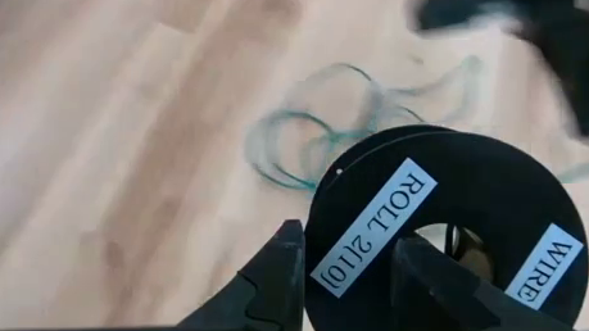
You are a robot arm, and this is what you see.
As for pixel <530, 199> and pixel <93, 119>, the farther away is pixel <93, 119>.
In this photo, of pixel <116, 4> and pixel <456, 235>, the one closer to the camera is pixel <456, 235>.
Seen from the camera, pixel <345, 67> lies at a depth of 42 centimeters.
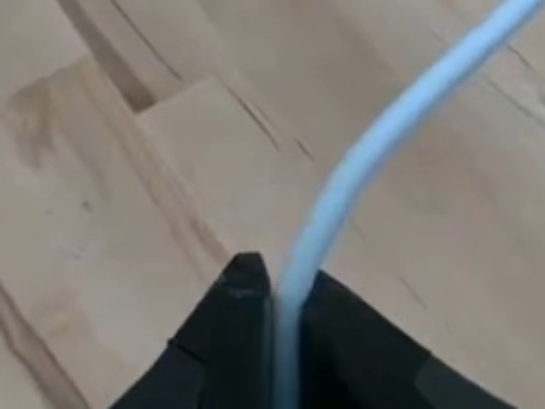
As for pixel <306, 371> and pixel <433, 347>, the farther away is pixel <433, 347>.
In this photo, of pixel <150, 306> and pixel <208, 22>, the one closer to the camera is pixel <150, 306>.
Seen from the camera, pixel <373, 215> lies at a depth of 23 centimeters.
